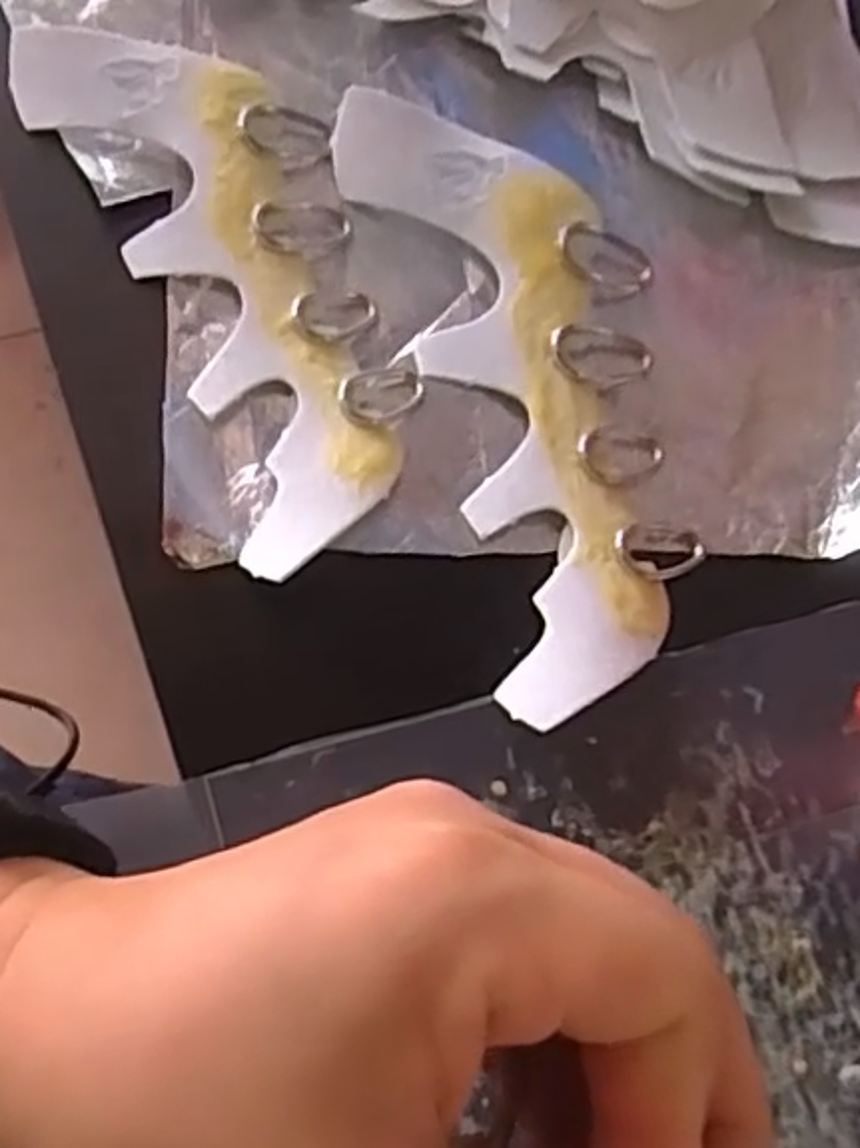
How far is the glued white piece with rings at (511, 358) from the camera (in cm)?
34.2
